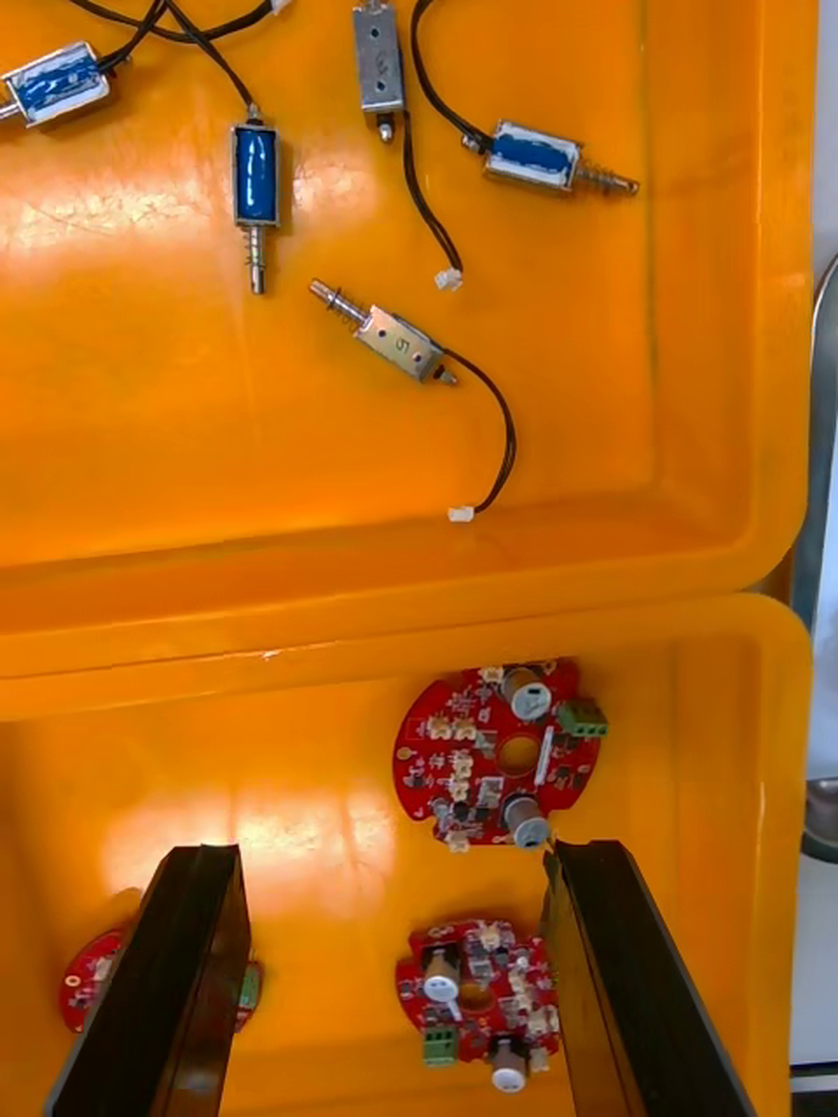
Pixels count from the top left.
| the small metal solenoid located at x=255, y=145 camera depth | 0.222m |
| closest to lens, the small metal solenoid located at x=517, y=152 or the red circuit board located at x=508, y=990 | the small metal solenoid |
